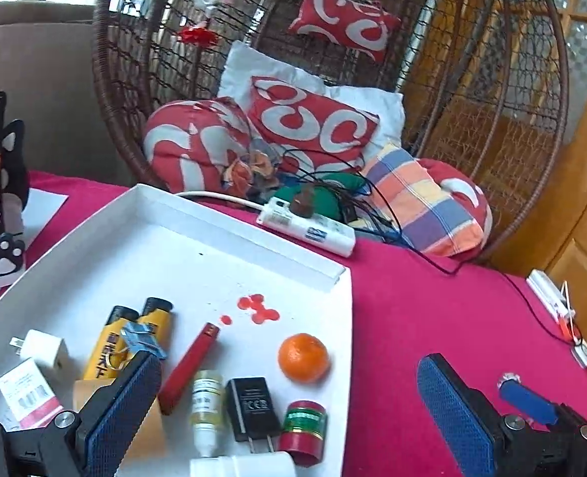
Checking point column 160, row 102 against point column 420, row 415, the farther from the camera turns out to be point column 160, row 102.
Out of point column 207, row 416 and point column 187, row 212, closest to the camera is point column 207, row 416.
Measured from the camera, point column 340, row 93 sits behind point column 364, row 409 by 68.1 cm.
